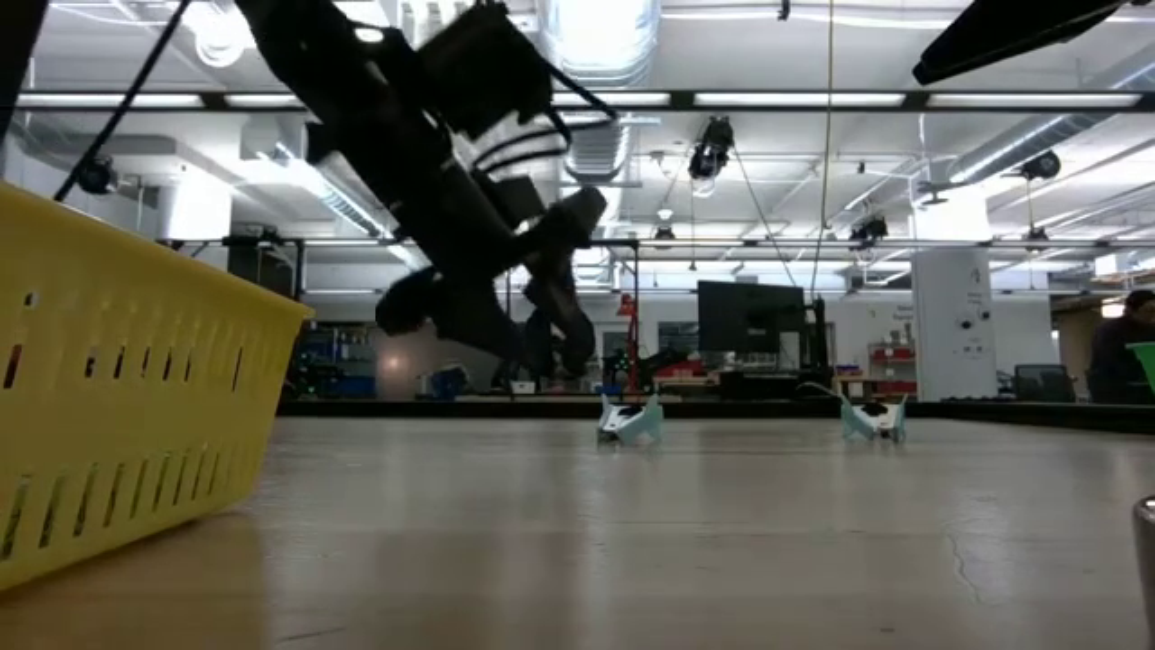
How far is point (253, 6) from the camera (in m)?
0.353
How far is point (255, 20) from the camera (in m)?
0.352
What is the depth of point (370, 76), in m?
0.399
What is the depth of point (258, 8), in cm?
35.3
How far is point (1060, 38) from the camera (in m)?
0.301
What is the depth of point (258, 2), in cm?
35.3
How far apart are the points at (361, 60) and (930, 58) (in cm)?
32.7
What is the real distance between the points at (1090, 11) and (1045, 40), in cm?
6.2
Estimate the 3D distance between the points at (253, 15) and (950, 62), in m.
0.381
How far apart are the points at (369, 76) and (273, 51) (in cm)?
6.2
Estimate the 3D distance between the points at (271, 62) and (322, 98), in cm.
3.9
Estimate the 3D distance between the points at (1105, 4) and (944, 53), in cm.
5.6
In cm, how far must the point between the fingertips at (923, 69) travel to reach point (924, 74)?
2.0
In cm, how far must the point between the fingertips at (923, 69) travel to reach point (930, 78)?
2.1
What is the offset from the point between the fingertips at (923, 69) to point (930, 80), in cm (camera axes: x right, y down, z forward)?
1.3, -0.1, 1.6
